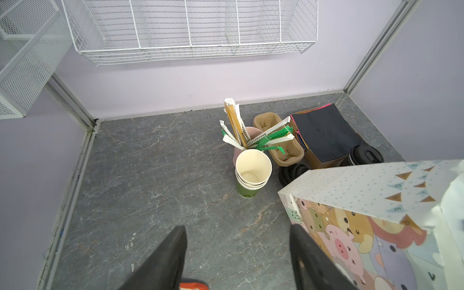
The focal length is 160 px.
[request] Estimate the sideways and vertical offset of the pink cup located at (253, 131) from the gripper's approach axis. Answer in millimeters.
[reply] 62mm right, then 109mm down
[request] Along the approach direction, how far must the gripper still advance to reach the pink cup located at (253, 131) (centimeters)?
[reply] 40.2cm
